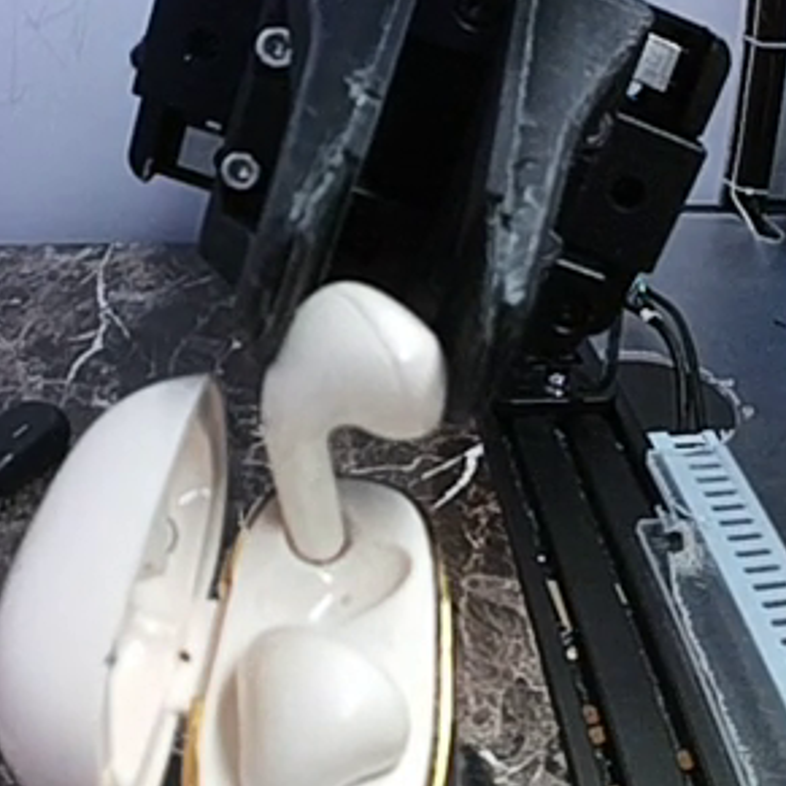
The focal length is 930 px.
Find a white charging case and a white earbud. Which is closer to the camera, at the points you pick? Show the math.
White charging case: at (112, 644), depth ≈ 6.6 cm
White earbud: at (357, 363), depth ≈ 8.8 cm
Depths: 6.6 < 8.8
Closer to the camera: white charging case
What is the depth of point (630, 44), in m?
0.121
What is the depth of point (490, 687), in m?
0.315
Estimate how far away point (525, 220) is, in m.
0.092
